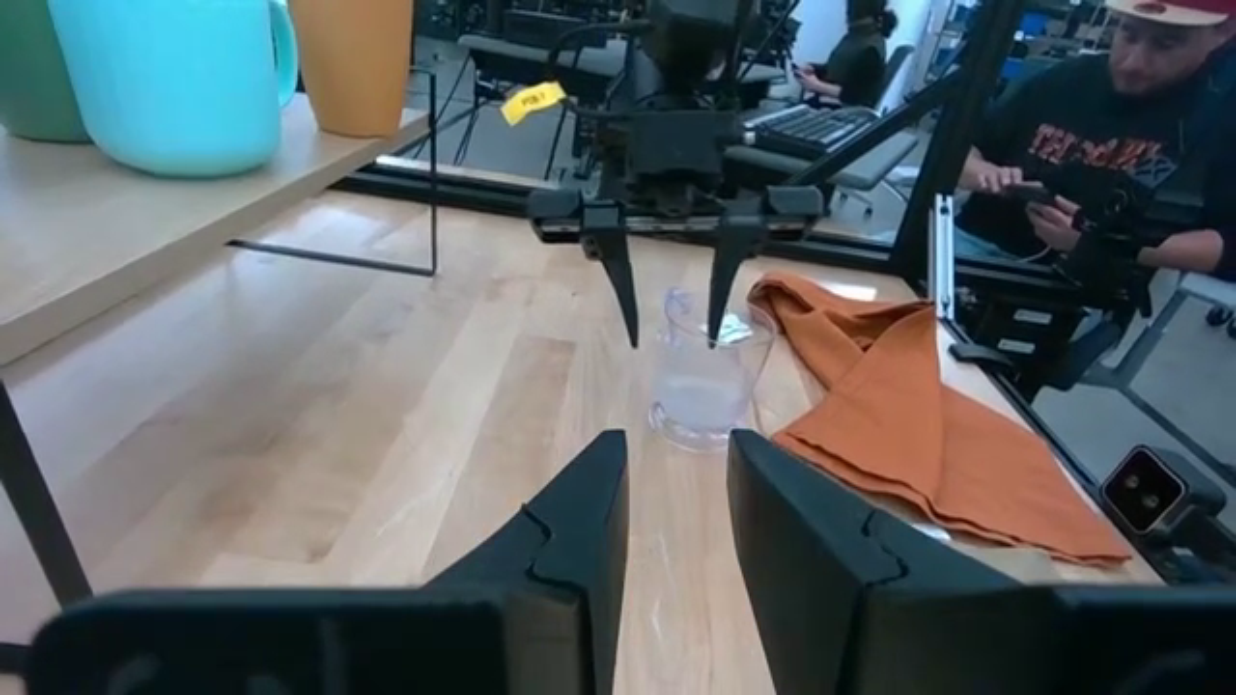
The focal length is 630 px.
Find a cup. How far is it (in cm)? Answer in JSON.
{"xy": [705, 377], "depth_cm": 39.8}
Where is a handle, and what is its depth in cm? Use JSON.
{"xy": [290, 35], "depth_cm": 35.8}
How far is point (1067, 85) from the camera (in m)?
1.18
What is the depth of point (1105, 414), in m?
2.07
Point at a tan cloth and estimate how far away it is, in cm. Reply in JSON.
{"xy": [912, 443], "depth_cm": 42.8}
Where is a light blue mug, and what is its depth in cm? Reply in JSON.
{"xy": [182, 80], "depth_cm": 27.1}
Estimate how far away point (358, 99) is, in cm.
40.1
